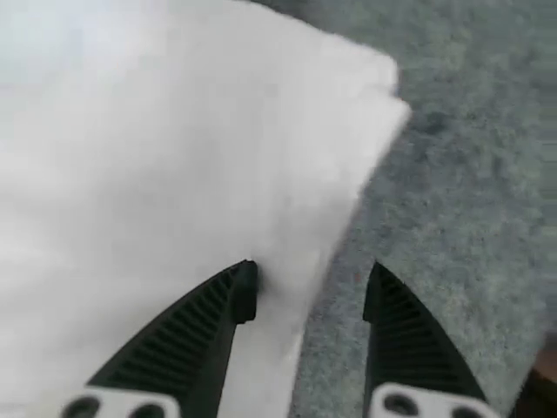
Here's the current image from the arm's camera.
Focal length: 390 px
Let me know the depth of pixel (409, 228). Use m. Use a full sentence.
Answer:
The distance between the lens and pixel (409, 228) is 0.214 m.
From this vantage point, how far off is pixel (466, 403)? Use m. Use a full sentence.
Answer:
The camera is separated from pixel (466, 403) by 0.075 m.
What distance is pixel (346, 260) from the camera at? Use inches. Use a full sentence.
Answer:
The camera sees pixel (346, 260) at a depth of 8.5 in.
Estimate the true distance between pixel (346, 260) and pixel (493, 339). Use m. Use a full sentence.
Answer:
The direct distance between pixel (346, 260) and pixel (493, 339) works out to 0.088 m.
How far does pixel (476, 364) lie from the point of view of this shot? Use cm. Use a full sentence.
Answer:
Pixel (476, 364) sits 21.1 cm from the camera.
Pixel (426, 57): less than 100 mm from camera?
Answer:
No
